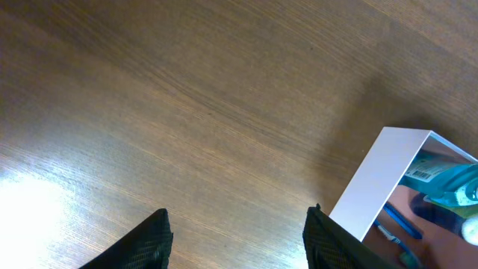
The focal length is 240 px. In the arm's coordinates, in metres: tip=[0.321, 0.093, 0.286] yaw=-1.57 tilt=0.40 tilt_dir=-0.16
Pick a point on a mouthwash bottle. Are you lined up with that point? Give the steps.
Mouthwash bottle: pixel (444, 178)
Spot straight below the gripper: (226, 145)
Gap right in the image ≈ 0.273 m
Gap up in the image ≈ -0.032 m
Image right, in the arm's axes = (cos(yaw), sin(yaw)) = (cos(-1.57), sin(-1.57)) = (0.001, -1.000)
Image up, in the arm's axes = (-sin(yaw), cos(yaw)) = (1.000, 0.001)
Move = gap right * image right + gap up * image up = 0.273 * (0.001, -1.000) + (-0.032) * (1.000, 0.001) = (-0.032, -0.273) m
Goal = tip + move = (0.321, 0.093) + (-0.032, -0.273) = (0.289, -0.180) m
Distance to move = sqrt((-0.032)^2 + (-0.273)^2) = 0.275 m
Lined up (within 0.02 m)? 0.275 >= 0.02, so no
